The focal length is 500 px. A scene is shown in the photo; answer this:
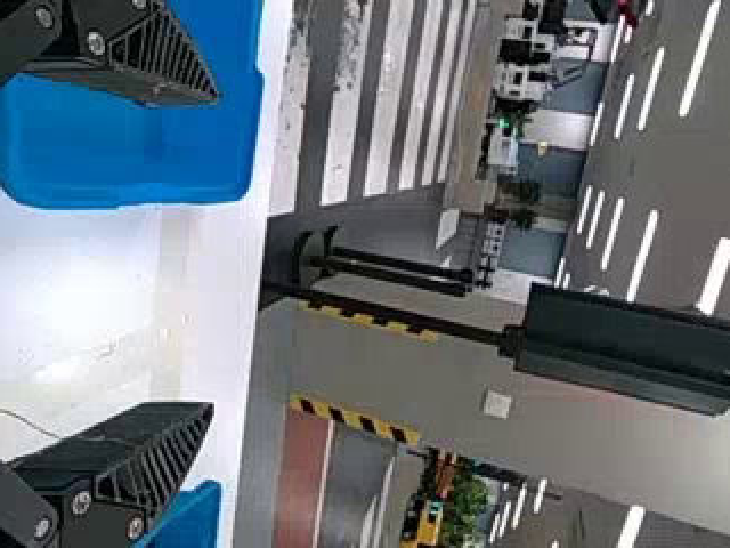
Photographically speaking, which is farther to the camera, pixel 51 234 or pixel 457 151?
pixel 457 151

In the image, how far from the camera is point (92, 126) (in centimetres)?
38.6

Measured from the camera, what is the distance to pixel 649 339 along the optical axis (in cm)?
160.4

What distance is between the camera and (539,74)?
9.00m

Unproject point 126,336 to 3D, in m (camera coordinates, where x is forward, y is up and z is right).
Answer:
(0.473, -0.059, -0.223)

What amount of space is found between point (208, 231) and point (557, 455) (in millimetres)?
2445

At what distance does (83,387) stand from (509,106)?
10.27 m

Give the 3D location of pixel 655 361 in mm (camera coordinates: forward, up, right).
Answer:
(1581, -292, 964)

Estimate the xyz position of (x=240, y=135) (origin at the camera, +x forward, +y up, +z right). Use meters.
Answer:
(0.460, 0.127, -0.114)

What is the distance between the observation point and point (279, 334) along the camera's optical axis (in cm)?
264.6

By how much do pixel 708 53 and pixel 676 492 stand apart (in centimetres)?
511.1

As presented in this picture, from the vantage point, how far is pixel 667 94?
641.8cm

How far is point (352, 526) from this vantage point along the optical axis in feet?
17.25

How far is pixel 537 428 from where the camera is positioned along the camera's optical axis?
97.75 inches

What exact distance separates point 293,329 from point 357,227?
3.296ft

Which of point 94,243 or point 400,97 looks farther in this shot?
point 400,97

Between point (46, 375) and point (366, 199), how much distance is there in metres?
3.20

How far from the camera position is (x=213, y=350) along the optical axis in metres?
0.62

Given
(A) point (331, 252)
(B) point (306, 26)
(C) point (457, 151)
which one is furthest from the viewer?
(C) point (457, 151)

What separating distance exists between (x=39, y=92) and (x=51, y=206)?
0.341ft

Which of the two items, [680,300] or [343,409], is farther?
[680,300]

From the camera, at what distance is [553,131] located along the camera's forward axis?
11184 millimetres

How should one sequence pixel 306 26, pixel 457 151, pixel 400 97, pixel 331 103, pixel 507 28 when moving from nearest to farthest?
pixel 306 26 < pixel 331 103 < pixel 400 97 < pixel 457 151 < pixel 507 28
